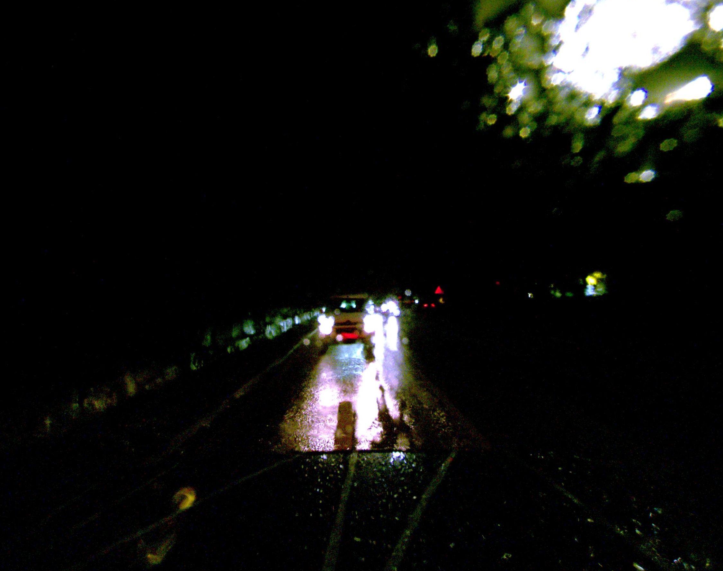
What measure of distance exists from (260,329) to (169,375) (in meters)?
4.53

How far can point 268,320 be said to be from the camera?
10.4 meters

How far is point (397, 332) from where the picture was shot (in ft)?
46.2

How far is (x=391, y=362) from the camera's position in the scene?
7679 millimetres

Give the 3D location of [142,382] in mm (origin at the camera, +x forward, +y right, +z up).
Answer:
(3980, -3078, -1363)

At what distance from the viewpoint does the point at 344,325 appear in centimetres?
896

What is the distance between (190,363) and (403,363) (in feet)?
15.7

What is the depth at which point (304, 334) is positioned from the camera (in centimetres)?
1283

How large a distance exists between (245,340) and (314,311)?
48.0 ft

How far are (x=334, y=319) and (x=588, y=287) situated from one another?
266ft

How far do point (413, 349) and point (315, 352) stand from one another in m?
3.18

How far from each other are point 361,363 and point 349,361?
2.38 feet

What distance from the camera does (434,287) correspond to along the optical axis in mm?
29047

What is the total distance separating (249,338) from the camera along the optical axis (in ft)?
27.7

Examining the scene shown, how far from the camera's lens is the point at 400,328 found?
15.9 meters

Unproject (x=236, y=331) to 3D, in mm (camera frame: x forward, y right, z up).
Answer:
(7451, -3240, -1175)

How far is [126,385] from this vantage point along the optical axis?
3.74 metres

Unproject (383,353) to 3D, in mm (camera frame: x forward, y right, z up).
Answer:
(9055, 679, -2132)
